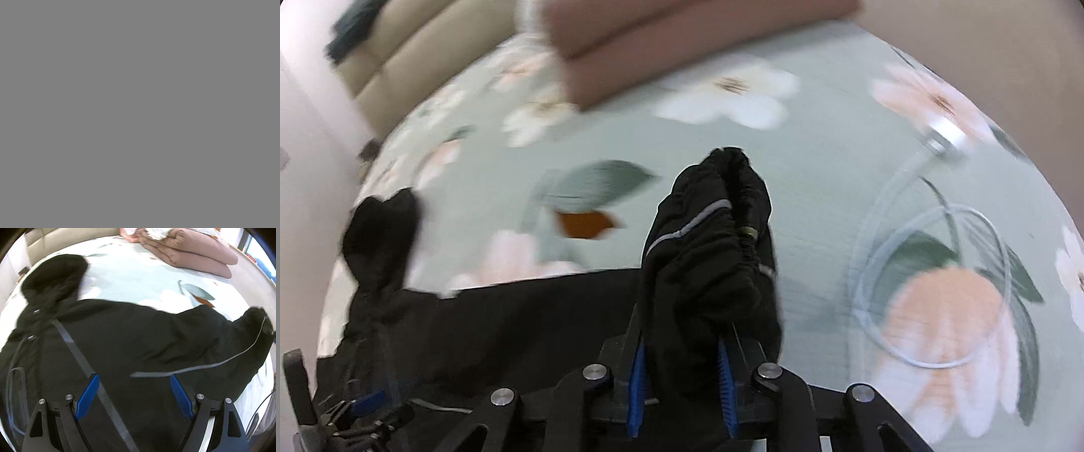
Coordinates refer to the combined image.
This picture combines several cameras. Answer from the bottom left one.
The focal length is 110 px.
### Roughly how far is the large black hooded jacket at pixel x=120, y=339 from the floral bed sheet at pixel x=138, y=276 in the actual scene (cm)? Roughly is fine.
~24 centimeters

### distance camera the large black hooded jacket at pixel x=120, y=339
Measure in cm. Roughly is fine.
~17 centimeters

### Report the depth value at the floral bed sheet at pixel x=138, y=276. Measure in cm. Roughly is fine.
~28 centimeters

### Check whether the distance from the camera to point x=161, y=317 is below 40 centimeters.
yep

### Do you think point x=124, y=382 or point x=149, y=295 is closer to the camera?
point x=124, y=382

